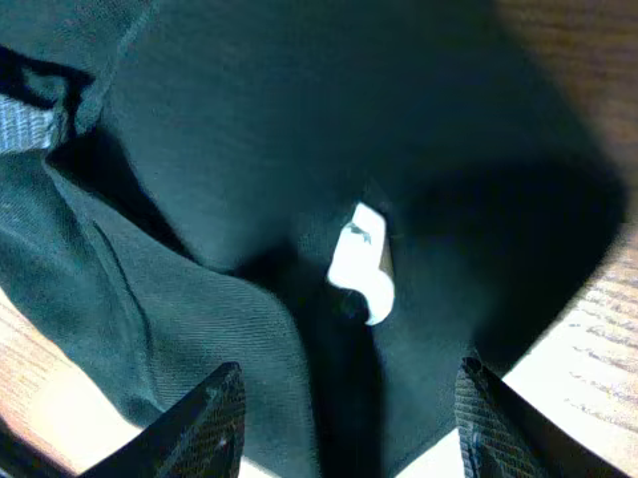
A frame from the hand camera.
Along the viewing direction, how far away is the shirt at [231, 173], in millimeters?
~152 mm
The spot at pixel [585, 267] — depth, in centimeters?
~11.7 cm
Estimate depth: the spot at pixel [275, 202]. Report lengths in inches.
~5.8 in
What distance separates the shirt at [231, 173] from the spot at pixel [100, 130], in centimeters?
~6.6 cm
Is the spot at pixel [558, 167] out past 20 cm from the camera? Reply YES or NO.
NO
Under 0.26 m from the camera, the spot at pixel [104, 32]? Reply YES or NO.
YES
